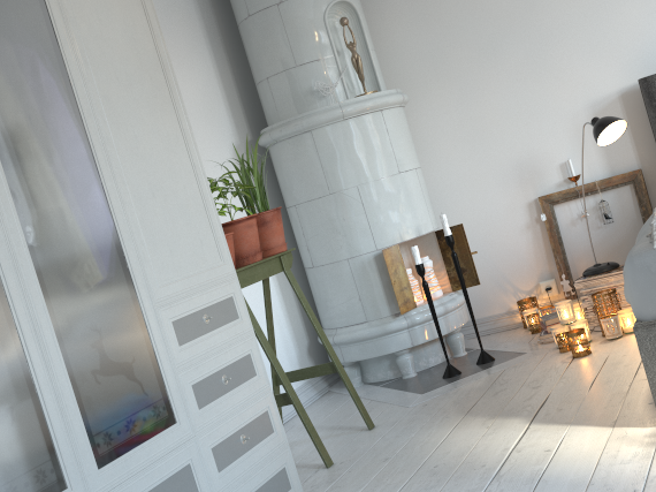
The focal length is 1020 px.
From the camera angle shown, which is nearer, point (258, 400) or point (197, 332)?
point (197, 332)

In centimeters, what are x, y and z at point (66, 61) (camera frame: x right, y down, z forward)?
(-71, -50, 279)

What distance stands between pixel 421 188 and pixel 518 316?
91 cm

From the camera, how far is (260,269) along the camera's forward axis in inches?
155

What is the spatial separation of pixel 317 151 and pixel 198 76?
69cm

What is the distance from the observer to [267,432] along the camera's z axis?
3.23m

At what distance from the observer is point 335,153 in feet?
15.7

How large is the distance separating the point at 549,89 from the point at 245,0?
1565mm

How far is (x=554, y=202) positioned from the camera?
514 cm

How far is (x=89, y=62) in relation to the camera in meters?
2.88

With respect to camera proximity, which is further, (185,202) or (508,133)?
(508,133)

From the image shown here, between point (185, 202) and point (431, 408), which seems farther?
point (431, 408)

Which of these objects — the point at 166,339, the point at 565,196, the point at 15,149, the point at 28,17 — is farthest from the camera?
the point at 565,196

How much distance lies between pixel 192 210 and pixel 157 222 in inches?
8.1

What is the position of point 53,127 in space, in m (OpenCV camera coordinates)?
(-0.99, -0.43, 3.73)

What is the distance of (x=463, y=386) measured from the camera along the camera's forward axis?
4.32 m

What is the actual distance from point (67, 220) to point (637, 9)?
2919 millimetres

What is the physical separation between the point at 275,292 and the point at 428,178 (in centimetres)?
105

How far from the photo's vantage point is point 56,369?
8.06ft

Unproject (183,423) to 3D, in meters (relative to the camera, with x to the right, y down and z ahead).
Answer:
(-0.40, 0.49, 2.85)

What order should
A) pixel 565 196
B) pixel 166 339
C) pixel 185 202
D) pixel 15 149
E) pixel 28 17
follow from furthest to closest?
pixel 565 196 > pixel 28 17 > pixel 15 149 > pixel 185 202 > pixel 166 339

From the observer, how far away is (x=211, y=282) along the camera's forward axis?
10.3ft

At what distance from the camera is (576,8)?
4.97 m
